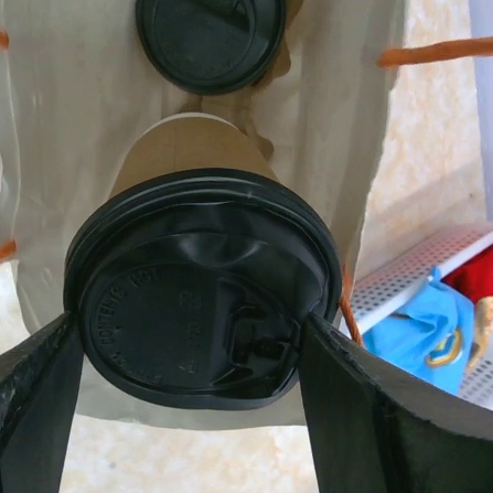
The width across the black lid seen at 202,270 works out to 8 centimetres.
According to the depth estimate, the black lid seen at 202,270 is 13 centimetres from the camera.
